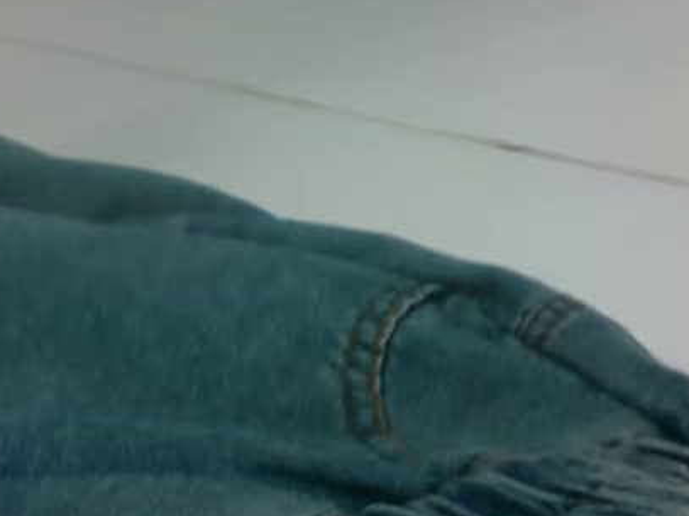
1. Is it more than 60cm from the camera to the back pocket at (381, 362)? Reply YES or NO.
NO
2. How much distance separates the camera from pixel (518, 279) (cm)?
30.2cm
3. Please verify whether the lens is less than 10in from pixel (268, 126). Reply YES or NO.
NO
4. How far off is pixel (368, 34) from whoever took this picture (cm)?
57.2cm
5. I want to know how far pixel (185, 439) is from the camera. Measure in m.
0.248m
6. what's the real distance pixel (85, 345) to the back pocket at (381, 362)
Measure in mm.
87mm
